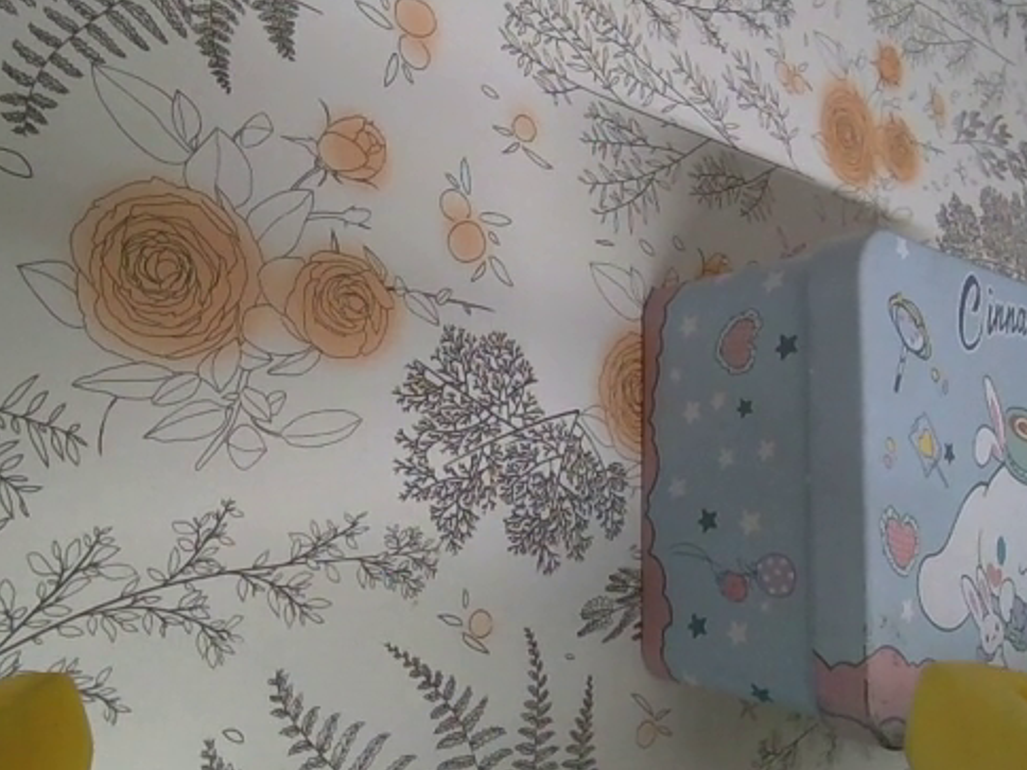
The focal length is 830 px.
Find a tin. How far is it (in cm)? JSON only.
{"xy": [898, 508], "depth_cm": 20.2}
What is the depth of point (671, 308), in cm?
25.3
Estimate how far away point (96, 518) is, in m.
0.165
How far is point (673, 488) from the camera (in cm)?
24.5
